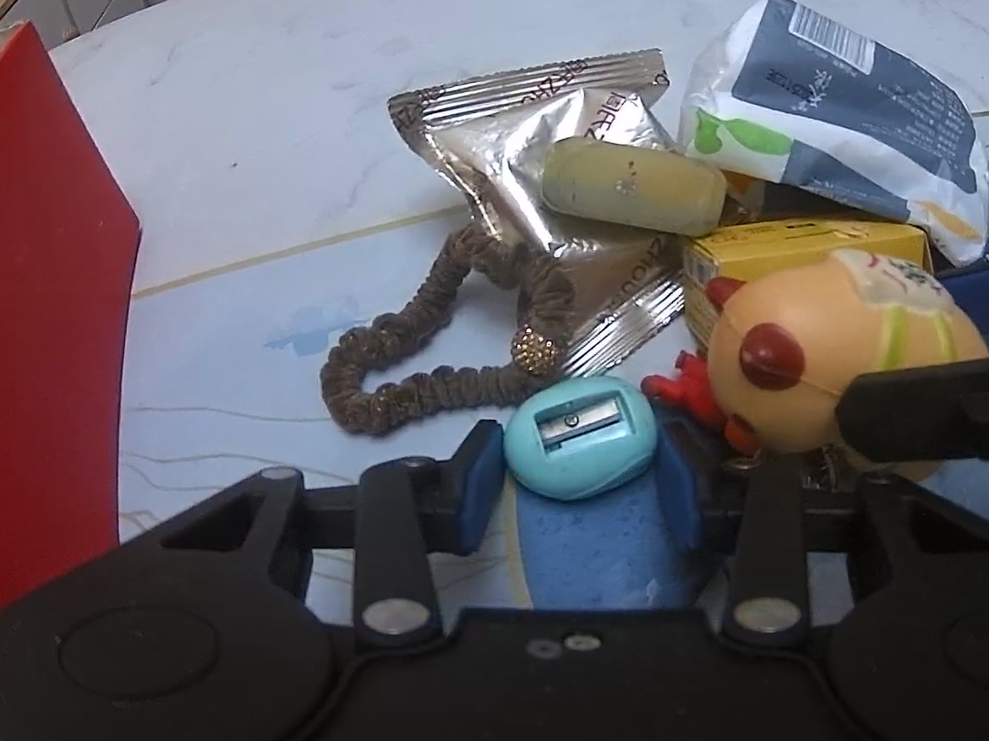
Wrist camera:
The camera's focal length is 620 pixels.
Getting the brown scrunchie to the yellow box near (745, 251) means moving it which way on screen, right or left?
right
In the photo, is the silver foil packet further right or further left than the yellow box near (745, 251)?
left
For reaching the silver foil packet, does the yellow box near (745, 251) go up or down in the picture?
up
in the photo, does the brown scrunchie have to go down or up to get to the silver foil packet?
up
